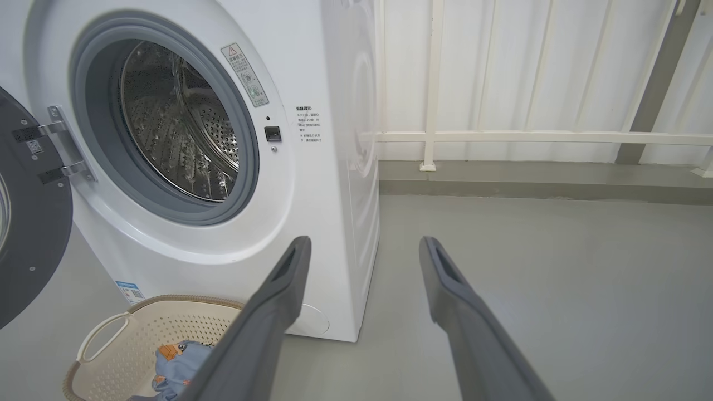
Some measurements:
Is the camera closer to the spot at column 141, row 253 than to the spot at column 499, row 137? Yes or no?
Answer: yes
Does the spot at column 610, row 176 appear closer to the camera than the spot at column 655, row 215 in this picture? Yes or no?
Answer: no
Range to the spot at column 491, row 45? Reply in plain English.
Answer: 96.9 centimetres, roughly.
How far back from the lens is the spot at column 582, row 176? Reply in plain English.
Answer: Looks like 105.6 centimetres.
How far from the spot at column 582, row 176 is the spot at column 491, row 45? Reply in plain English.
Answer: Best guess: 61.6 centimetres.
